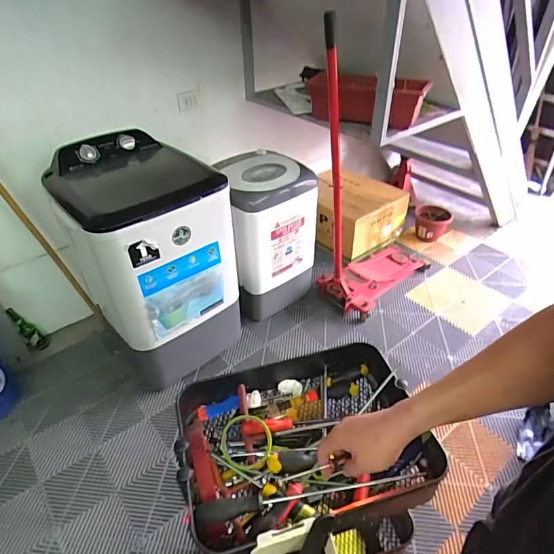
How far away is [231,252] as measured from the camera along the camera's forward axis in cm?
156.9

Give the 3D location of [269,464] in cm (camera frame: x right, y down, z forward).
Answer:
(-1.2, 31.5, 66.3)

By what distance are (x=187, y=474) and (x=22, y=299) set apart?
4.851ft

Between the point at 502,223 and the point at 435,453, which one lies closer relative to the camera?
the point at 435,453

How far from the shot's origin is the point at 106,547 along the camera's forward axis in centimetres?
119.6

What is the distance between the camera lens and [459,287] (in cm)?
209.1

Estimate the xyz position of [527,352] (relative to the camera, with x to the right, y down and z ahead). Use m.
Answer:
(0.270, 0.082, 0.425)

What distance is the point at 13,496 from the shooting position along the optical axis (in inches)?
51.76

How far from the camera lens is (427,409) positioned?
47.3 centimetres

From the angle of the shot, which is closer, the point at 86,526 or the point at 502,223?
the point at 86,526

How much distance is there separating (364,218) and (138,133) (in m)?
1.213

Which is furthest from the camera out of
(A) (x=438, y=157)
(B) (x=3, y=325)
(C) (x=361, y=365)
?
(A) (x=438, y=157)

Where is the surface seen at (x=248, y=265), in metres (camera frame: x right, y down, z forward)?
(-0.125, -0.051, 1.699)

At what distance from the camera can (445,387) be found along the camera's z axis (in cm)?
47.0

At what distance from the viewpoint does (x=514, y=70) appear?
6.648ft

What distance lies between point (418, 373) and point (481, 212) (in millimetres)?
1435

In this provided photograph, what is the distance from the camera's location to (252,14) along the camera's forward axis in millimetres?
1620

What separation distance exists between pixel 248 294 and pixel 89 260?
28.46 inches

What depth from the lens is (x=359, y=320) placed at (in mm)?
1908

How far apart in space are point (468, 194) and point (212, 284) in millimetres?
1898

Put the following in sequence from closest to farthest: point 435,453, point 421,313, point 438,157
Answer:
point 435,453 < point 421,313 < point 438,157

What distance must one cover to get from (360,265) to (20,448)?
5.432 feet

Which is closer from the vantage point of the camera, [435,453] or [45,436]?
[435,453]
